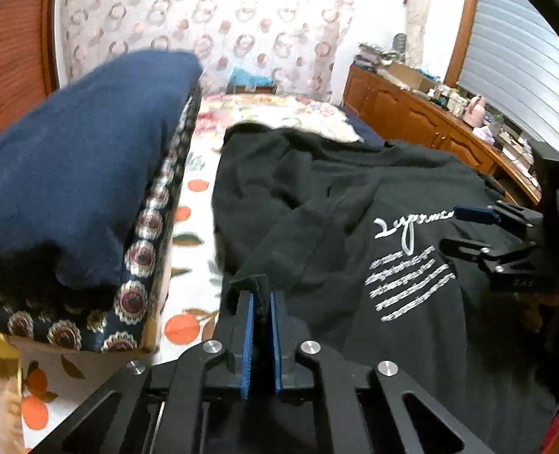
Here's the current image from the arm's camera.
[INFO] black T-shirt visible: Y.
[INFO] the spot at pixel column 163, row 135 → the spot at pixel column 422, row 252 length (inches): 8.5
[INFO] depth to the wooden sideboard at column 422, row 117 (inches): 50.9
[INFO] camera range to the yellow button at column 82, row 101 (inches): Not in the image.
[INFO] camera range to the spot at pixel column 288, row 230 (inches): 6.6
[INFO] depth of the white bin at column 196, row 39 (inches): Not in this picture.
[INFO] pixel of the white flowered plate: White flowered plate not visible.
